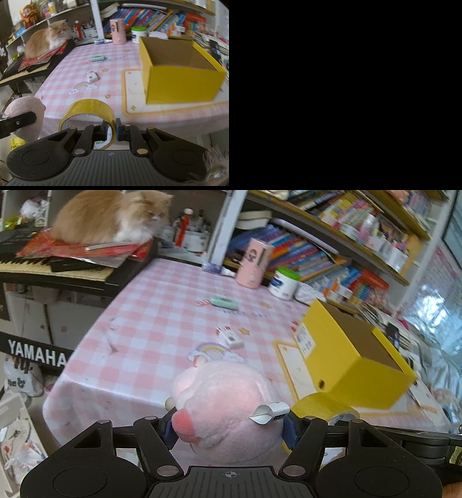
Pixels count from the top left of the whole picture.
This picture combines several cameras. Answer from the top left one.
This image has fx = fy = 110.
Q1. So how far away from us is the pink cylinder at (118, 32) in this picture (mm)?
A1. 544 mm.

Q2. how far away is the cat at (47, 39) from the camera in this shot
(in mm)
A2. 552 mm.

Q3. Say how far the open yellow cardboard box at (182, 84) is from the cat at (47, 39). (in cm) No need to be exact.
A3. 76 cm.

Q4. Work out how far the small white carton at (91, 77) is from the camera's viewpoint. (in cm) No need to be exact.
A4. 37 cm.

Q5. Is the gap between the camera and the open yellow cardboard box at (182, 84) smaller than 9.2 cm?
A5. Nope.

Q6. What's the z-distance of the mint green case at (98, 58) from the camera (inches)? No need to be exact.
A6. 19 in.

